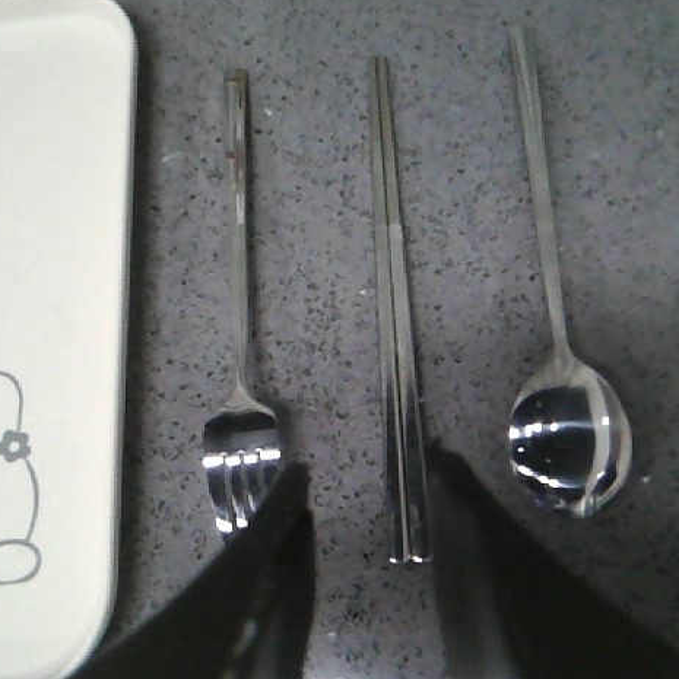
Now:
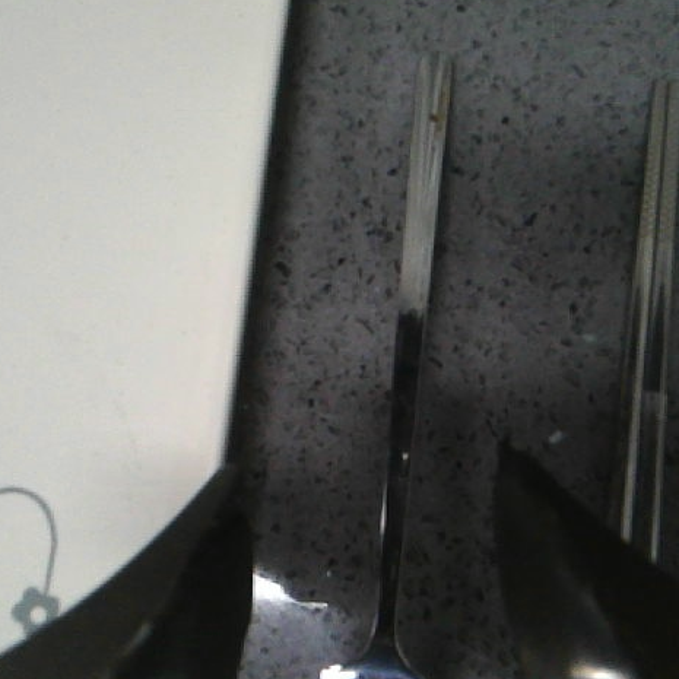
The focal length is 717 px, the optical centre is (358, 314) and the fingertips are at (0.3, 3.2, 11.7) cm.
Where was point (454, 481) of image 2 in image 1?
[282, 307]
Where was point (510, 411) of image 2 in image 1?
[312, 260]
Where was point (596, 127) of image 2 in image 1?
[339, 91]
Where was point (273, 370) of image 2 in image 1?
[157, 268]
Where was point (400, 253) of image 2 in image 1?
[229, 184]
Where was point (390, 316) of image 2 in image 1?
[228, 221]
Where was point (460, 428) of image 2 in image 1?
[282, 277]
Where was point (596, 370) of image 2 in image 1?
[360, 224]
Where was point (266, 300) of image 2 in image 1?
[147, 228]
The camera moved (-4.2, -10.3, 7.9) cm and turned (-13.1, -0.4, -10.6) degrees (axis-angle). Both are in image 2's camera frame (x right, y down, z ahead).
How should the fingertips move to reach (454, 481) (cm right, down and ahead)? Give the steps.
Same point in image 1: (282, 307)
Lens distortion: small
With the camera's turn undone = (282, 307) rotated by (13.1, 0.4, 10.6) degrees = (303, 127)
Parallax in y = 127 - 481 = -354 px
Pixels from centre = 127 - 314 = -187 px
Depth = (focal length · move down - pixels from centre · move ahead) / parallax = (717 · (-10.3) - (-187) · 7.9) / (-354) = (-7385.1 - (-1477.3)) / (-354) = -5907.8 / (-354) = 16.7 cm
Right of the camera = (x - centre x) · depth / focal length = (454 - 358) · 16.7 / 717 = 2.2 cm
Down from the camera = (y - centre y) · depth / focal length = (481 - 314) · 16.7 / 717 = 3.9 cm
Offset = (right, down, depth) - fingertips = (2.2, 3.9, 16.7) - (0.3, 3.2, 11.7) = (1.9, 0.7, 5.0) cm
Between the fingers? no
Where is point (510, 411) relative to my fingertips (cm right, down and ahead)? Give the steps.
Same point in image 1: (312, 260)
Lens distortion: small
With the camera's turn undone = (312, 260) rotated by (13.1, 0.4, 10.6) degrees = (342, 83)
Parallax in y = 83 - 411 = -328 px
Pixels from centre = 83 - 314 = -231 px
Depth = (focal length · move down - pixels from centre · move ahead) / parallax = (717 · (-10.3) - (-231) · 7.9) / (-328) = (-7385.1 - (-1824.9)) / (-328) = -5560.2 / (-328) = 17.0 cm
Right of the camera = (x - centre x) · depth / focal length = (510 - 358) · 17.0 / 717 = 3.6 cm
Down from the camera = (y - centre y) · depth / focal length = (411 - 314) · 17.0 / 717 = 2.3 cm
Offset = (right, down, depth) - fingertips = (3.6, 2.3, 17.0) - (0.3, 3.2, 11.7) = (3.3, -0.9, 5.3) cm
Between the fingers? no
